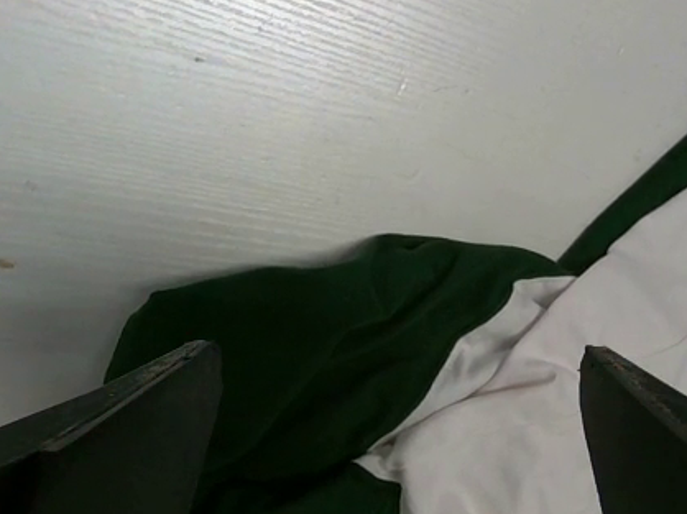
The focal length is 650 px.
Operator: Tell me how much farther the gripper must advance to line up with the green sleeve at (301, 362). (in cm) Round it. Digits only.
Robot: 5
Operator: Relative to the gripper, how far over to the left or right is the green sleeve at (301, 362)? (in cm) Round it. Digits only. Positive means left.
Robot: 4
